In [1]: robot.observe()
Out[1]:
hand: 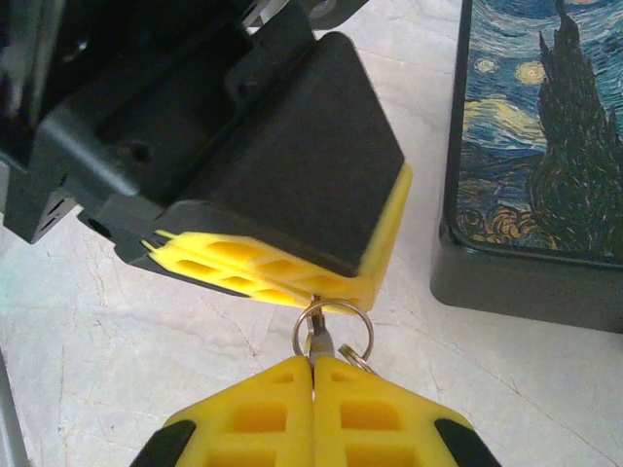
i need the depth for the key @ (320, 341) 4.0 inches
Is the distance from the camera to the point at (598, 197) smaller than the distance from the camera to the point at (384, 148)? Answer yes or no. No
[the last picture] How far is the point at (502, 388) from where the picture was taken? 8.0 inches
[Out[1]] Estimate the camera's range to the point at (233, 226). 2.4 inches
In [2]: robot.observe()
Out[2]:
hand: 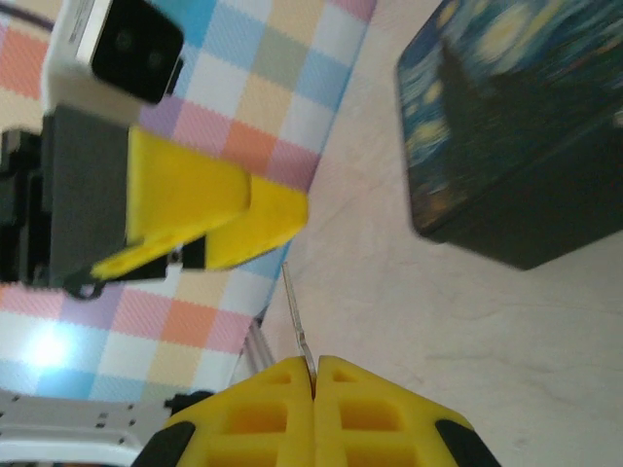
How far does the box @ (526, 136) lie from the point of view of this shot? 6.6 inches
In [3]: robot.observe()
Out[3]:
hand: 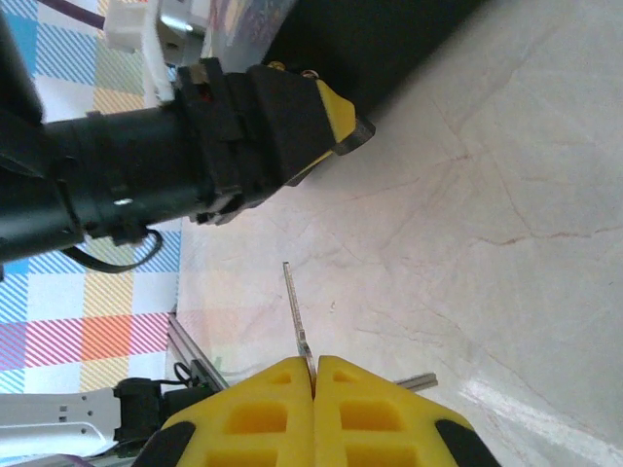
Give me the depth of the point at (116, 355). 30.5 inches
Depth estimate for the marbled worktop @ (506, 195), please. 7.5 inches
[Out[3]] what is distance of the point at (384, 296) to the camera 10.4 inches
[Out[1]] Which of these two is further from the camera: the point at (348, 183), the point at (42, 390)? The point at (42, 390)
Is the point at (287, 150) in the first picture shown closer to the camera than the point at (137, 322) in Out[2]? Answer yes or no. Yes
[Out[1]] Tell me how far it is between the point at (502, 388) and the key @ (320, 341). 6.0 inches
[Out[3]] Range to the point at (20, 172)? 5.7 inches
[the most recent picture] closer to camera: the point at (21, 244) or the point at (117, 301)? The point at (21, 244)
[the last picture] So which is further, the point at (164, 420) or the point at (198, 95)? The point at (164, 420)
